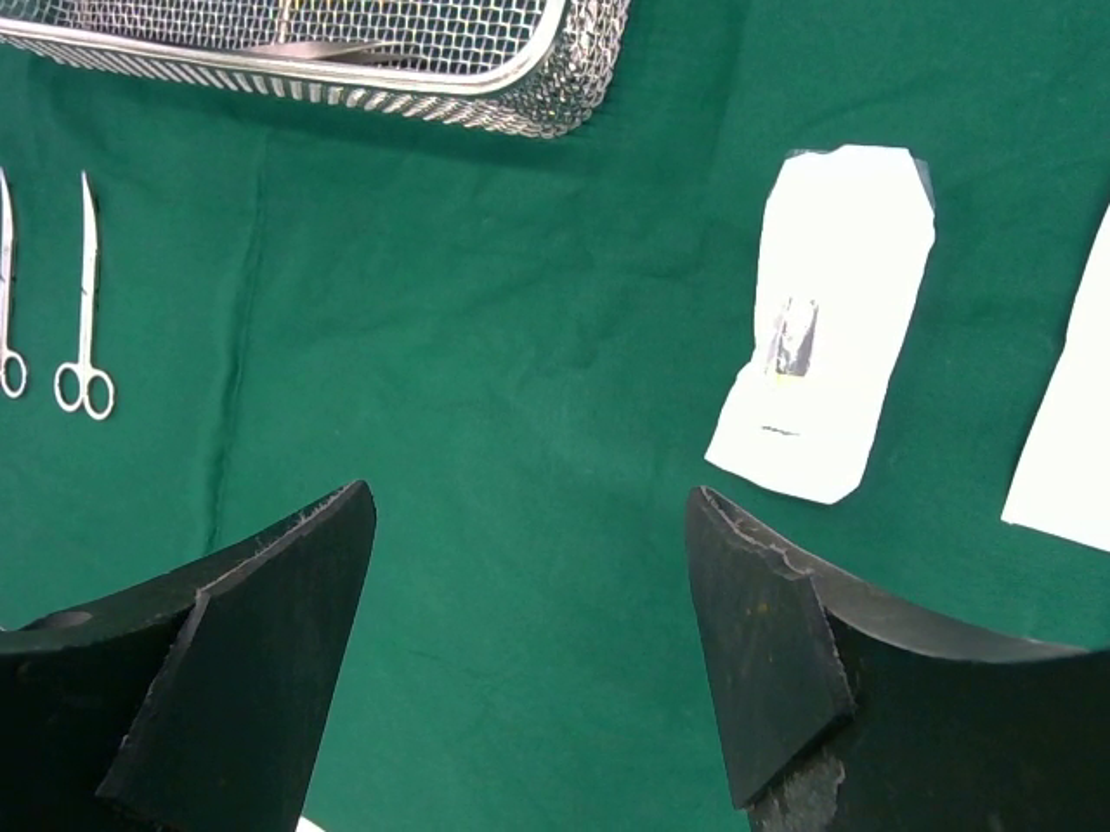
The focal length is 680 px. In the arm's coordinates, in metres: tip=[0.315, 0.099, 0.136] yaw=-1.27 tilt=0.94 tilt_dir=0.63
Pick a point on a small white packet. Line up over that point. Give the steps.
Small white packet: pixel (845, 243)
Going straight down, the gripper lands at: (665, 464)
Offset right in the picture ≈ 0.063 m
Offset up in the picture ≈ 0.075 m
Picture right, in the arm's axes = (cos(yaw), sin(yaw)) = (cos(-1.27), sin(-1.27)) = (0.296, -0.955)
Picture up, in the arm's axes = (-sin(yaw), cos(yaw)) = (0.955, 0.296)
Move = offset right · picture right + offset up · picture up = 0.063 · (0.296, -0.955) + 0.075 · (0.955, 0.296) = (0.090, -0.038) m
Goal = tip + move = (0.315, 0.099) + (0.090, -0.038) = (0.405, 0.061) m
Length of the move = √(0.090² + (-0.038)²) = 0.098 m
Lined up already (within 0.02 m)? 0.098 ≥ 0.02, so no
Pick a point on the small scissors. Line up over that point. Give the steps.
Small scissors: pixel (82, 371)
Going straight down, the gripper lands at: (665, 464)
Offset right in the picture ≈ -0.346 m
Offset up in the picture ≈ 0.042 m
Picture right, in the arm's axes = (cos(yaw), sin(yaw)) = (cos(-1.27), sin(-1.27)) = (0.296, -0.955)
Picture up, in the arm's axes = (-sin(yaw), cos(yaw)) = (0.955, 0.296)
Move = offset right · picture right + offset up · picture up = -0.346 · (0.296, -0.955) + 0.042 · (0.955, 0.296) = (-0.062, 0.343) m
Goal = tip + move = (0.315, 0.099) + (-0.062, 0.343) = (0.253, 0.442) m
Length of the move = √((-0.062)² + 0.343²) = 0.349 m
Lined up already (within 0.02 m)? 0.349 ≥ 0.02, so no
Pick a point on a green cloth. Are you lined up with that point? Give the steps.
Green cloth: pixel (495, 328)
Going straight down, the gripper lands at: (665, 464)
Offset right in the picture ≈ -0.072 m
Offset up in the picture ≈ 0.055 m
Picture right, in the arm's axes = (cos(yaw), sin(yaw)) = (cos(-1.27), sin(-1.27)) = (0.296, -0.955)
Picture up, in the arm's axes = (-sin(yaw), cos(yaw)) = (0.955, 0.296)
Move = offset right · picture right + offset up · picture up = -0.072 · (0.296, -0.955) + 0.055 · (0.955, 0.296) = (0.031, 0.085) m
Goal = tip + move = (0.315, 0.099) + (0.031, 0.085) = (0.346, 0.184) m
Length of the move = √(0.031² + 0.085²) = 0.090 m
Lined up (within 0.02 m)? 0.090 ≥ 0.02, so no
